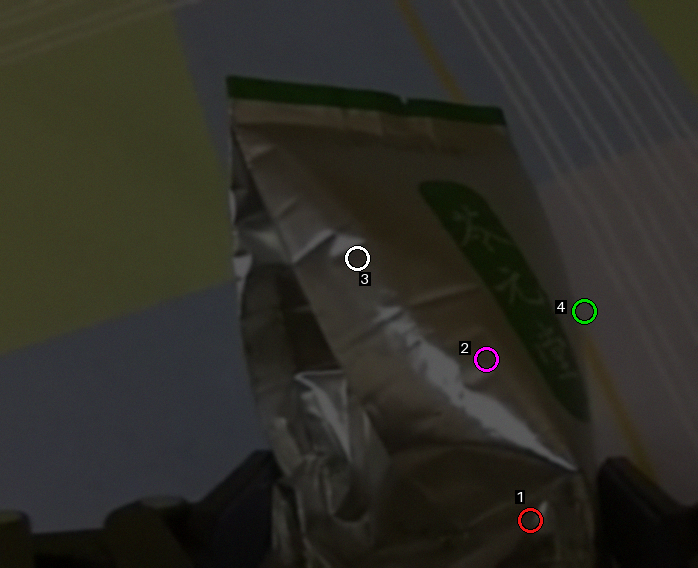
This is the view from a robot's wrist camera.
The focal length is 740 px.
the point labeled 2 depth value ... 5.1 inches.
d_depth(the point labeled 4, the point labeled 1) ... 2.7 inches.
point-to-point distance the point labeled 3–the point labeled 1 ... 2.2 inches.
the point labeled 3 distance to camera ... 5.4 inches.
